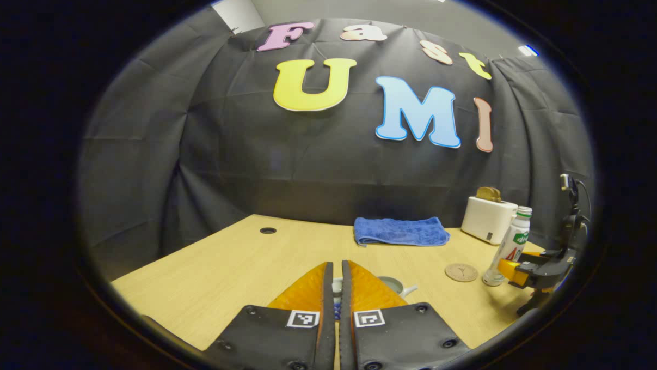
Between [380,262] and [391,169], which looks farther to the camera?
[391,169]

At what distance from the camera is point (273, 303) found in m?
0.07

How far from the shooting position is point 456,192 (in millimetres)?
605

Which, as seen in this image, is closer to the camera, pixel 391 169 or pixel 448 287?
pixel 448 287

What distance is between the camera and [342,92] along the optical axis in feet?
2.02

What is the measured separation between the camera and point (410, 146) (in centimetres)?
61.0

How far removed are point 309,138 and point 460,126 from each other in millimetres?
679

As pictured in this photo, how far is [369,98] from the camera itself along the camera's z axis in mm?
616

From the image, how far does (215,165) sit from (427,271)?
2.982ft

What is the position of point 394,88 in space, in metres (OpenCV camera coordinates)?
(0.283, -0.476, 0.593)

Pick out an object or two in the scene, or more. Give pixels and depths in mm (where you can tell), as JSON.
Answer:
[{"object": "teapot lid", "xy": [338, 285], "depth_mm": 99}, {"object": "coaster", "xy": [461, 272], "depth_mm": 273}, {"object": "water bottle", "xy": [512, 247]}]

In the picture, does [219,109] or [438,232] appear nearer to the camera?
[438,232]

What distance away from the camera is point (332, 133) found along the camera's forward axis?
64.3 cm

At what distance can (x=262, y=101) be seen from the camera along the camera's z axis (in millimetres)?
638

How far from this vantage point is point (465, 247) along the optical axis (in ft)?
1.36

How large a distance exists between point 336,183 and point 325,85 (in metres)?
0.48

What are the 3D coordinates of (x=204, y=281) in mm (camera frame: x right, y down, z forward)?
(-241, 209, 215)

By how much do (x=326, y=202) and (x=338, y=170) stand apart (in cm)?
15.8
